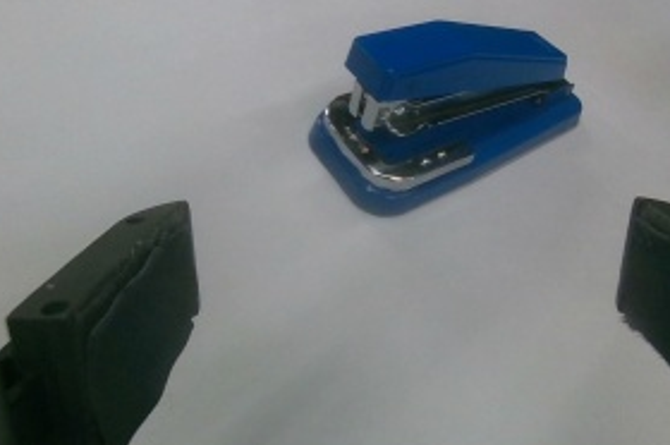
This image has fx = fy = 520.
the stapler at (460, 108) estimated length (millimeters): 114
